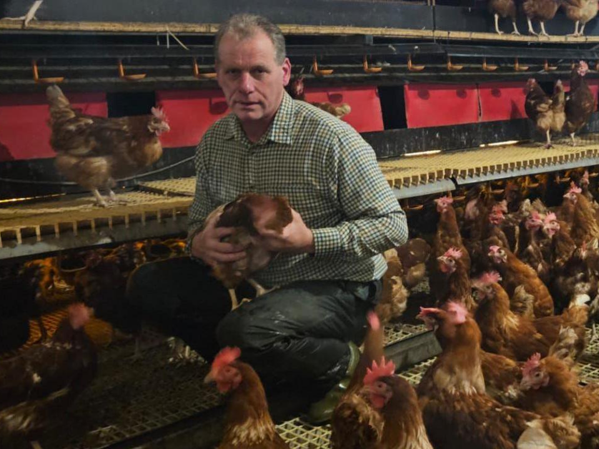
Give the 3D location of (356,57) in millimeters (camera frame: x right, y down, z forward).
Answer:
(435, -1264, 4811)

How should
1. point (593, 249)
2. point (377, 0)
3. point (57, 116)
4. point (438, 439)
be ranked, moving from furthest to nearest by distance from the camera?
1. point (377, 0)
2. point (593, 249)
3. point (57, 116)
4. point (438, 439)

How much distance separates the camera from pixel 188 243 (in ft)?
8.45

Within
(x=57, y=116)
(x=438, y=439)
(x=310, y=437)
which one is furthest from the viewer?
(x=57, y=116)

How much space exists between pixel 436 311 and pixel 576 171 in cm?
434

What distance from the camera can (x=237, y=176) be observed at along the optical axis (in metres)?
2.52

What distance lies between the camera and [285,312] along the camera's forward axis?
2342mm

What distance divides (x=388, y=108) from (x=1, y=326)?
3.56m

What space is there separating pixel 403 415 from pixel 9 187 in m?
2.53

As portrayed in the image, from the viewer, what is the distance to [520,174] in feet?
14.6

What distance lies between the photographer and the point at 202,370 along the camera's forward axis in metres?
3.14

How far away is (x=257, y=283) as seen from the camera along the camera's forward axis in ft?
8.30

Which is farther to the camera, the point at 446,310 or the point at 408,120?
the point at 408,120

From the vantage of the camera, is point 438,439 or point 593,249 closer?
point 438,439

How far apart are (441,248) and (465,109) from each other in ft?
7.73

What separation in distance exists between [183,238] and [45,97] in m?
1.07

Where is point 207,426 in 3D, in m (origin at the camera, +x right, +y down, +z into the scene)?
(-0.36, 0.80, 2.52)

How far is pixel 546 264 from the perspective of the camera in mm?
3849

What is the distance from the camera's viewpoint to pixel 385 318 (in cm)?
337

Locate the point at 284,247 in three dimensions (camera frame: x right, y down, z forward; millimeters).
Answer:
(-51, 78, 2147)

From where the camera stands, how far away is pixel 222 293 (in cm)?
263

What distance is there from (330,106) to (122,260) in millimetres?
1746

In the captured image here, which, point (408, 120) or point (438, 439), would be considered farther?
point (408, 120)
